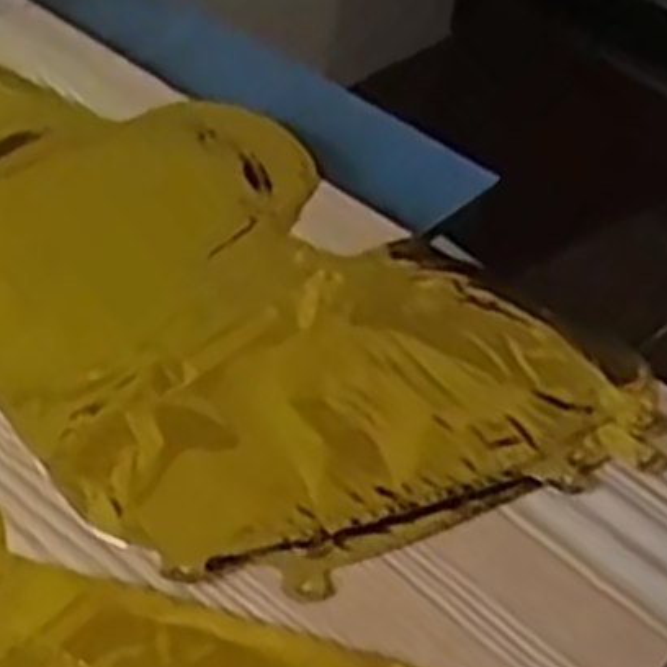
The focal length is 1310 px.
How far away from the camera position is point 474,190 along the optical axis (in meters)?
0.718

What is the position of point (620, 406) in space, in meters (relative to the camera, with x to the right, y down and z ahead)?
(0.117, 0.030, 0.552)

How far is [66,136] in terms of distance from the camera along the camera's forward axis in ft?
2.074

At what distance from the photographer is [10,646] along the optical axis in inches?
16.29

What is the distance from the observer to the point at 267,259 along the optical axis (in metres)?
0.599

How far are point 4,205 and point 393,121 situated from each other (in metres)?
0.243

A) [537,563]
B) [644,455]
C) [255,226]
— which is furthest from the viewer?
[255,226]

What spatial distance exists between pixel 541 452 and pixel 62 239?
23.1cm

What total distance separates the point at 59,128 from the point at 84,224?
0.070 meters

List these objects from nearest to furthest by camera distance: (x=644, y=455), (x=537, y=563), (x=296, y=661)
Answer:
(x=296, y=661), (x=537, y=563), (x=644, y=455)

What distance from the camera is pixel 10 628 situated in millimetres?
420

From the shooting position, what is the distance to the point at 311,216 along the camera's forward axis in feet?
2.046

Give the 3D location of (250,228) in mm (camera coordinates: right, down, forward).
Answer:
(-39, -49, 608)

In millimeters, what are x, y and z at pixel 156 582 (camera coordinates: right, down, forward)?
(-61, 86, 448)

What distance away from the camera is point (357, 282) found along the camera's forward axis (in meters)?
0.592

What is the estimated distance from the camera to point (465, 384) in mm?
531

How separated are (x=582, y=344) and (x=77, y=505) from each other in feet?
0.782

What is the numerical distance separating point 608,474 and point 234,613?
16.7 cm

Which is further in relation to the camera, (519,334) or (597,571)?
(519,334)

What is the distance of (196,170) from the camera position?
0.622 metres

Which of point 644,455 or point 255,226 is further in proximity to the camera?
point 255,226

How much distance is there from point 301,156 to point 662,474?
0.776ft

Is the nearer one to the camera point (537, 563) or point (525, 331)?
point (537, 563)
